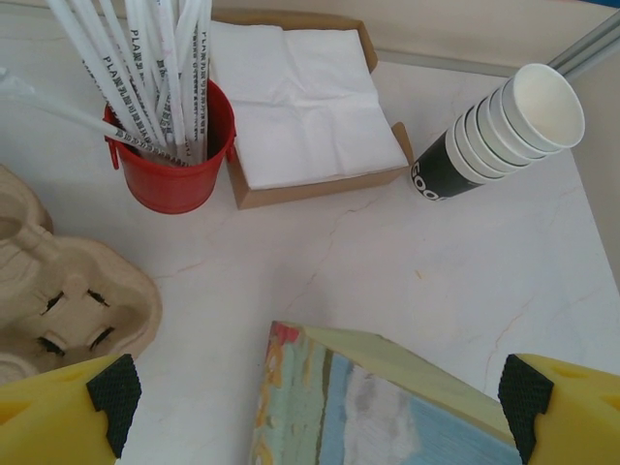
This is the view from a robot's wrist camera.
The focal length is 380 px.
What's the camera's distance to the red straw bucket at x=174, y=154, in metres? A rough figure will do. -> around 0.35 metres
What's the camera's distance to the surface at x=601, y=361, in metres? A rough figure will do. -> around 0.55 metres
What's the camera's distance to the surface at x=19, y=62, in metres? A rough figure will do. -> around 0.39 metres
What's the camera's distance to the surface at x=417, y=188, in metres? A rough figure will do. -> around 0.50 metres
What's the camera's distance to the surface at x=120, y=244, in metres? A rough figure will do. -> around 0.37 metres
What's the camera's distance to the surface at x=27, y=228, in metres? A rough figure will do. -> around 0.27 metres
